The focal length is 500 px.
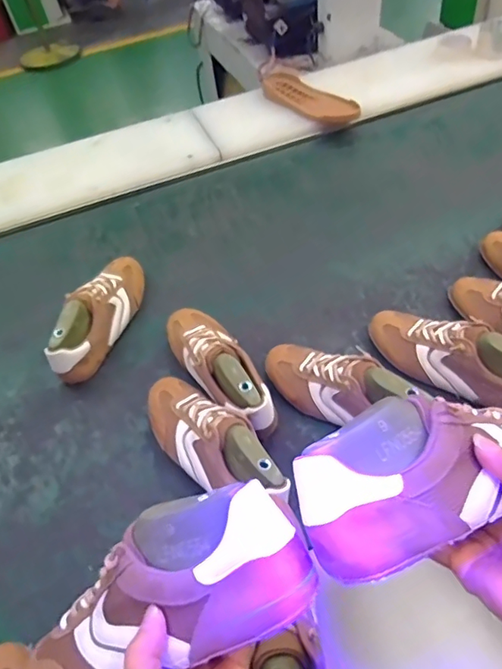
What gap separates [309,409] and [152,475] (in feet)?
0.783

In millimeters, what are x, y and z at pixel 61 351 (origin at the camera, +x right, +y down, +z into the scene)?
(-287, 26, 761)

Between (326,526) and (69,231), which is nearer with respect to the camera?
(326,526)

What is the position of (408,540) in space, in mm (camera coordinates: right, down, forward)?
(94, 123, 301)

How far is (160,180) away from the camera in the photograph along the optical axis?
1.159 metres

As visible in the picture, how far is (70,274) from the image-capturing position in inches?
39.97

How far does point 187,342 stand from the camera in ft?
2.550

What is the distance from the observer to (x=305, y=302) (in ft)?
2.886

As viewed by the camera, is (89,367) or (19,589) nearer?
(19,589)

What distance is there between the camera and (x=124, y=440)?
2.423 feet

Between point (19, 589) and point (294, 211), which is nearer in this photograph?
point (19, 589)

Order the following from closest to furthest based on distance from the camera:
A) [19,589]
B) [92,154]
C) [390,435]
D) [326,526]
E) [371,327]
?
[326,526] → [390,435] → [19,589] → [371,327] → [92,154]

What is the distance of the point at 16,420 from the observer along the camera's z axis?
30.70 inches

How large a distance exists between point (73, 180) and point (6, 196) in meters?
0.154

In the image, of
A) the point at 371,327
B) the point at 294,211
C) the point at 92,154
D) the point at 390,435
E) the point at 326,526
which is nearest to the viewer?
the point at 326,526

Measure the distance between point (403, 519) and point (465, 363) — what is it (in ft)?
1.466

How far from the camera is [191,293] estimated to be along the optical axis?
909mm

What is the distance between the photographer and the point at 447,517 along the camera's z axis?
0.315 metres

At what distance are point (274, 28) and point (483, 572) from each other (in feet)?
5.055

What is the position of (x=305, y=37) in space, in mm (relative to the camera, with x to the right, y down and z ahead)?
(155, -839, 1417)

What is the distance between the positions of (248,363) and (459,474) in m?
0.424

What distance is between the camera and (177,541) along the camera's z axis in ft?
1.099

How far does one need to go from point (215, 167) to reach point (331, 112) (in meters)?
0.304
